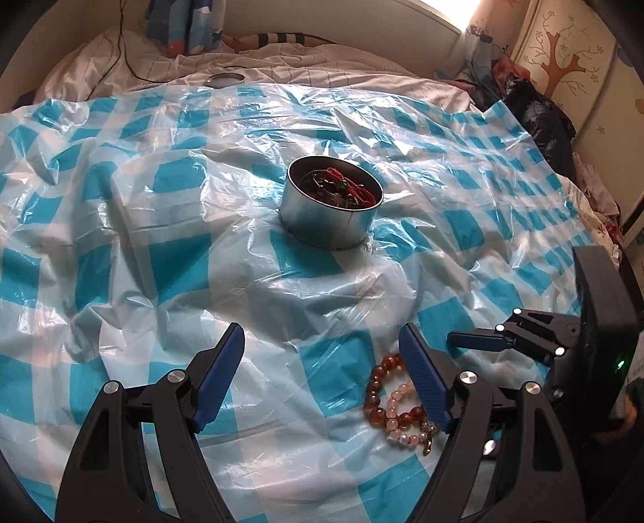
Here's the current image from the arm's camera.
| the round metal tin seen at (332, 209) width estimate (inches) | 3.3 |
| nearer of the small round lid seen at (226, 79) and the blue-and-white checked plastic sheet seen at (161, 258) | blue-and-white checked plastic sheet |
| the striped white quilt seen at (282, 64) depth from viewpoint (inches) | 21.8 |
